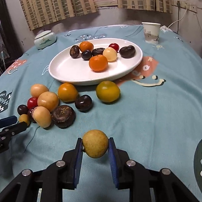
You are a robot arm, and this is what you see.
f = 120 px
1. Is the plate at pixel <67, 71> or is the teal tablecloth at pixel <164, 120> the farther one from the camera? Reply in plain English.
The plate is the more distant one.
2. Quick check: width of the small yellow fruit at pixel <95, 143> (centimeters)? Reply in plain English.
Just about 2.5 cm.
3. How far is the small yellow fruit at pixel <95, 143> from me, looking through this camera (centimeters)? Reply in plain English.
10.6 cm from the camera.
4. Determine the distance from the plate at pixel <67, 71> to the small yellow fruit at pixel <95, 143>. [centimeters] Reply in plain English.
approx 25.5 cm
